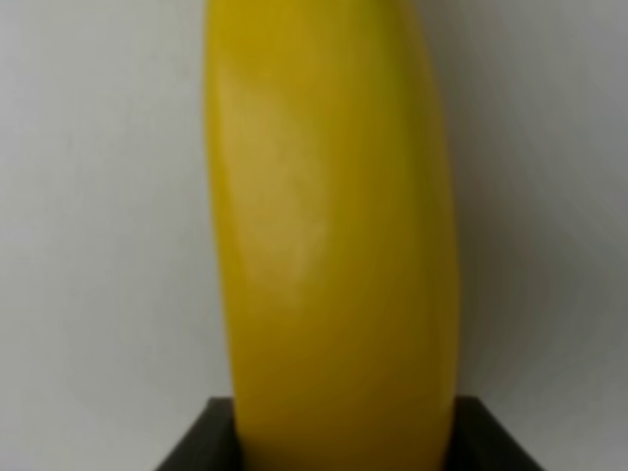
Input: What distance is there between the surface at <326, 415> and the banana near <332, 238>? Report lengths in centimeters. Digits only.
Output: 2.4
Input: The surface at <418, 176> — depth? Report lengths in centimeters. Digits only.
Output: 8.8
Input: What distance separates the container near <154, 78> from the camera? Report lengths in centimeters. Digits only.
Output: not found
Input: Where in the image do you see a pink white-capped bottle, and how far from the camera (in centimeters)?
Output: no pink white-capped bottle in this image
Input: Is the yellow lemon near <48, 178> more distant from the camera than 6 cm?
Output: no yellow lemon in view
